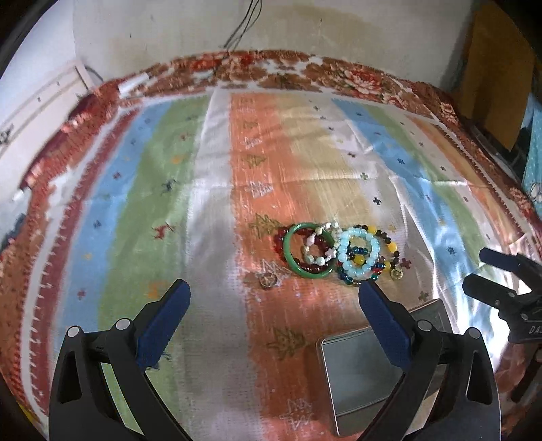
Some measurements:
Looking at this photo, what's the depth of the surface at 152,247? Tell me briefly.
From the viewpoint of this photo, the surface at 152,247 is 9.3 in away.

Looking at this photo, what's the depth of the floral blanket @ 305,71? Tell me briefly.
From the viewpoint of this photo, the floral blanket @ 305,71 is 26.7 in away.

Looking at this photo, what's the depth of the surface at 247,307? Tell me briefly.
From the viewpoint of this photo, the surface at 247,307 is 8.3 in away.

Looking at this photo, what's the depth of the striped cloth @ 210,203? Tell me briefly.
From the viewpoint of this photo, the striped cloth @ 210,203 is 11.4 in away.

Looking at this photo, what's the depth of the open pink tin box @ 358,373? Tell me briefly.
From the viewpoint of this photo, the open pink tin box @ 358,373 is 4.8 in away.

